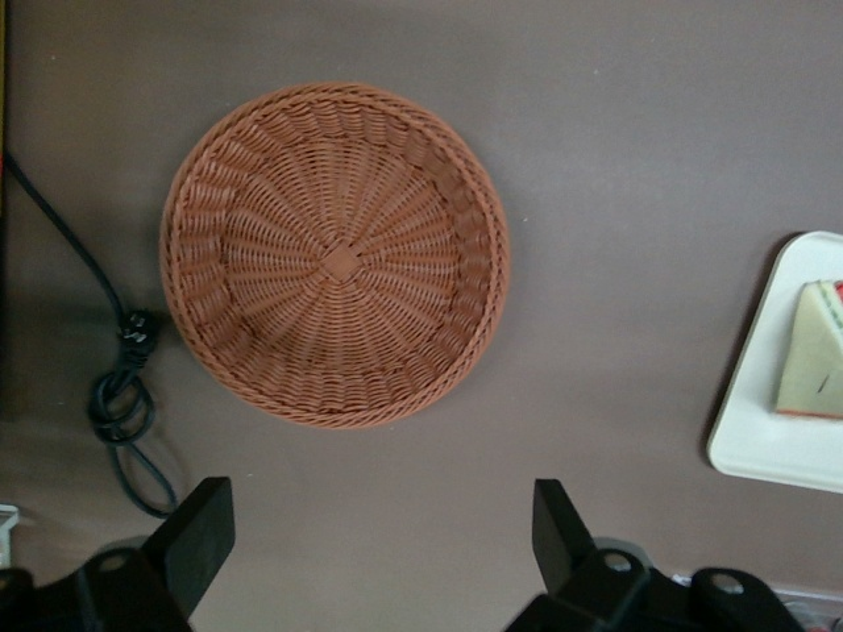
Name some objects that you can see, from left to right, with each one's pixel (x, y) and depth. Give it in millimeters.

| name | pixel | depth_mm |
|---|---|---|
| brown wicker basket | [333, 254] | 469 |
| white plastic part | [748, 439] | 548 |
| cake slice | [812, 379] | 520 |

